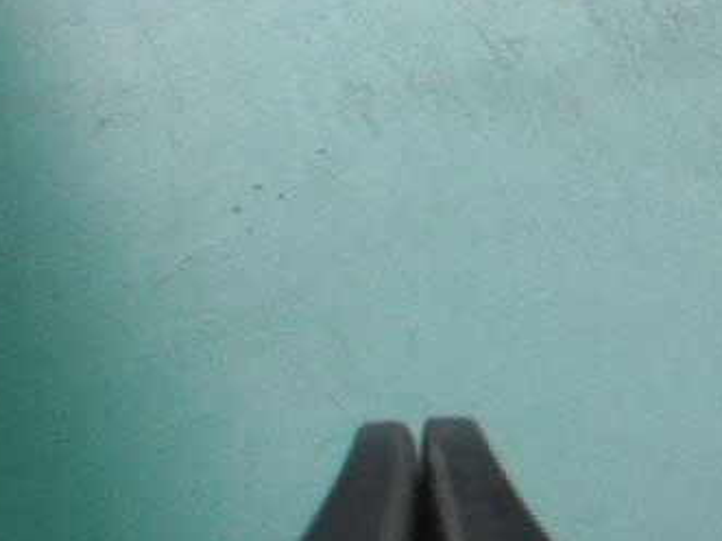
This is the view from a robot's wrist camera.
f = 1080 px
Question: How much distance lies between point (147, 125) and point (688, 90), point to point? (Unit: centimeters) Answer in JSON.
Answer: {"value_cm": 22}

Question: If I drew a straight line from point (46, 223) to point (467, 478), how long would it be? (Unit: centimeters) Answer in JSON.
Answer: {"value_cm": 33}

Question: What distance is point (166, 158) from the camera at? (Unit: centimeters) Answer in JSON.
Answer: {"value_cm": 42}

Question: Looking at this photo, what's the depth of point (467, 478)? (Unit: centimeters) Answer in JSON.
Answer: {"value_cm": 10}

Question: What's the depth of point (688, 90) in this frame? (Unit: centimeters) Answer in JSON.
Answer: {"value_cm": 43}

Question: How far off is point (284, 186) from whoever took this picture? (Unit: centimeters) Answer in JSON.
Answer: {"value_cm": 41}

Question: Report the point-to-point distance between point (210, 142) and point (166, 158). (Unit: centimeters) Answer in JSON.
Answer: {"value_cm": 2}

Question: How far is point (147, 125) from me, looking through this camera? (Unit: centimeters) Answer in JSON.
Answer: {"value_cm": 43}

